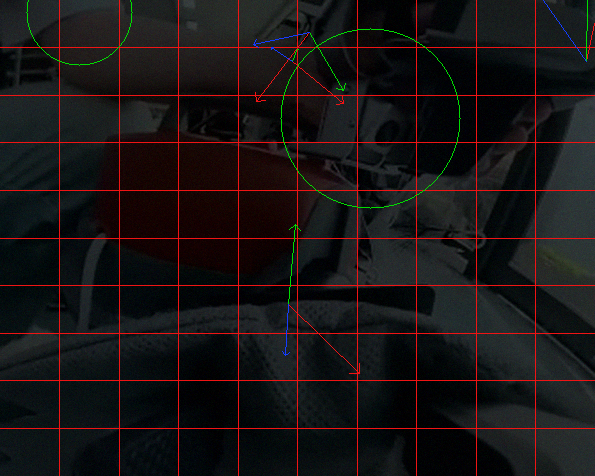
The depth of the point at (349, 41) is 134 mm.
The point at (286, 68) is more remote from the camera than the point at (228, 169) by 48 mm.
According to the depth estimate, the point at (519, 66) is 86 mm from the camera.
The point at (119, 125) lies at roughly 241 mm from the camera.
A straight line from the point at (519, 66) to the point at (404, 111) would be 70 mm long.
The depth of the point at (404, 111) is 147 mm.
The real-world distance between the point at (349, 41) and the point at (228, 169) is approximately 101 mm.
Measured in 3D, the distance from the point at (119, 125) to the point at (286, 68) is 184 mm.
